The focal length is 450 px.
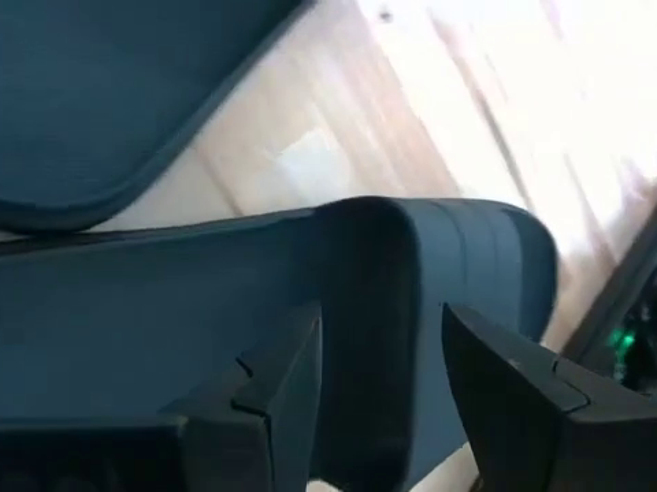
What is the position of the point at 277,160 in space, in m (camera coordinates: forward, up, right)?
(0.168, 0.032, -0.019)

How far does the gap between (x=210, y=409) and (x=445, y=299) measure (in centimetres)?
9.8

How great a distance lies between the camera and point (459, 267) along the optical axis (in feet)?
0.48

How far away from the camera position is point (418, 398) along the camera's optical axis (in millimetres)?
138

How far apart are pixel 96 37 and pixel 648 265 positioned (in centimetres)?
31.1

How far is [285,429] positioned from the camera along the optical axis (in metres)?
0.07

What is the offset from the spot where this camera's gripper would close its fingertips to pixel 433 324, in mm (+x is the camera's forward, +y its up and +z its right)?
(31, -7, 17)

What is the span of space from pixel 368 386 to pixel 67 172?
0.11m

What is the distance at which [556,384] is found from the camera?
0.212 feet

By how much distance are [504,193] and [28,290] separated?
8.21 inches

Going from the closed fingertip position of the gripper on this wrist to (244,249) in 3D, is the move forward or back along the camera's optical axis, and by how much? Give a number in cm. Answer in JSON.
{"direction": "forward", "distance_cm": 5.1}

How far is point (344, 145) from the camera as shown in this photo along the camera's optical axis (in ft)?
0.60

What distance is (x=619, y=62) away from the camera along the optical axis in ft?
0.93

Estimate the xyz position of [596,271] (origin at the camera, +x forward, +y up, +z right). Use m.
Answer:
(0.276, -0.016, 0.171)

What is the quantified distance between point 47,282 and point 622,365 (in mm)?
282

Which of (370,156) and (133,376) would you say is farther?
(370,156)

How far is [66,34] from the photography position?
0.13 m

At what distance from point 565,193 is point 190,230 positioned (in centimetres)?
21.8

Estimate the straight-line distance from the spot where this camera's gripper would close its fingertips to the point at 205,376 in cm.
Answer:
7.9

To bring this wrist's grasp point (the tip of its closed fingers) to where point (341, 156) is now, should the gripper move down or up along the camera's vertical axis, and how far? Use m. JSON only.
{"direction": "up", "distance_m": 0.054}

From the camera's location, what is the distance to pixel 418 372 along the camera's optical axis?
0.451 feet

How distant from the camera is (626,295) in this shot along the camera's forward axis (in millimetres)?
263

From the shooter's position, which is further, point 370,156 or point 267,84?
point 370,156

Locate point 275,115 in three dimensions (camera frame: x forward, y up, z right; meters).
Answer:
(0.167, 0.049, -0.019)

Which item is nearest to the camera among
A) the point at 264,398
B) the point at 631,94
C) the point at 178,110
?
the point at 264,398

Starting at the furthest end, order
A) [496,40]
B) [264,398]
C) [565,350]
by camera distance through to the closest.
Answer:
[565,350] → [496,40] → [264,398]

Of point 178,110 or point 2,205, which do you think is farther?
point 178,110
